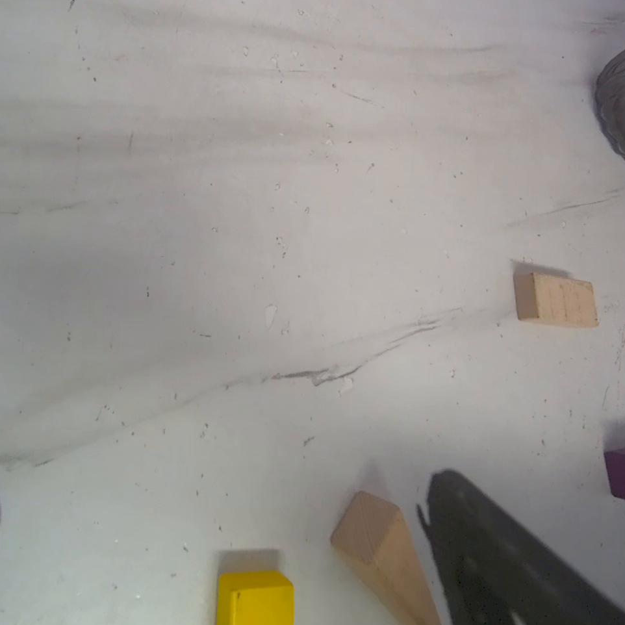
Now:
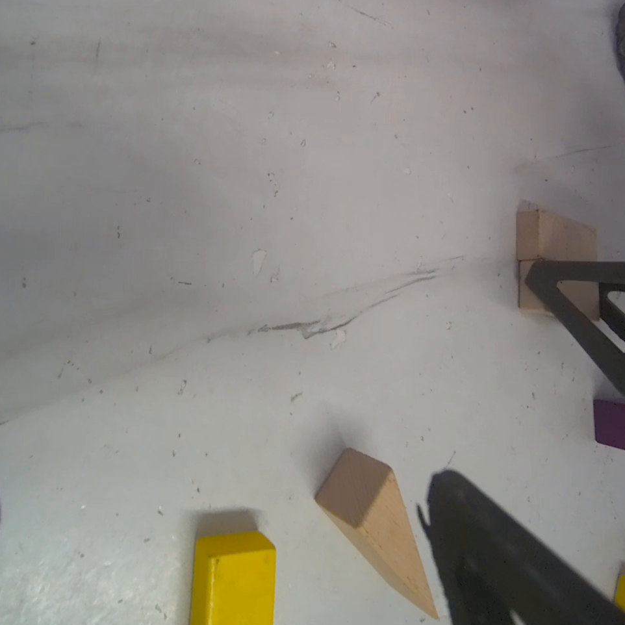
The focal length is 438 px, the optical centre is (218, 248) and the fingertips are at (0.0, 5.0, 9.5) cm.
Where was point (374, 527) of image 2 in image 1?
[385, 565]
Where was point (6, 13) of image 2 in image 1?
[58, 116]
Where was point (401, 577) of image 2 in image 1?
[414, 617]
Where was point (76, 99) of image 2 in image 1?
[113, 181]
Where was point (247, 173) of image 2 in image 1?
[258, 238]
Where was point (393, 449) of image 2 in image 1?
[403, 493]
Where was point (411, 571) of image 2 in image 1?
[423, 609]
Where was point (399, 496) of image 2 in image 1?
[407, 534]
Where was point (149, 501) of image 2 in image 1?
[176, 538]
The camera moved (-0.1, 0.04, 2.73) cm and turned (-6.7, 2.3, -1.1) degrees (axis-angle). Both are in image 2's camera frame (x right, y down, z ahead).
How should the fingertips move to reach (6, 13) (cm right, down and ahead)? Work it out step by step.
Match in image 1: (58, 116)
Lens distortion: small, but non-square pixels can throw off triangulation
Depth ≈ 16.4 cm
Right of the camera ≈ -7.9 cm
Down from the camera ≈ -8.2 cm
From the fingertips = (right, down, depth) - fingertips = (-7.9, -8.2, 16.4) - (0.0, 5.0, 9.5) = (-7.9, -13.2, 6.9) cm
Between the fingers? no
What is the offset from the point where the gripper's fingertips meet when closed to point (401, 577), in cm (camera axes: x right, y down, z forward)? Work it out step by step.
Match in image 1: (414, 617)
Lens distortion: small
With the camera's turn undone = (414, 617) rotated by (6.7, -2.3, 1.1) degrees = (372, 535)
Disparity in y = 535 - 577 = -42 px
Pixels from centre = 535 - 248 = 287 px
Depth = (focal length * move down - pixels from centre * move ahead) / disparity = (438 * 0.04 - 287 * 2.73) / (-42) = (17.52 - 783.51) / (-42) = -765.99 / (-42) = 18.2 cm
Right of the camera ≈ 7.7 cm
Down from the camera ≈ 12.8 cm
From the fingertips = (right, down, depth) - fingertips = (7.7, 12.8, 18.2) - (0.0, 5.0, 9.5) = (7.7, 7.8, 8.7) cm
Between the fingers? no
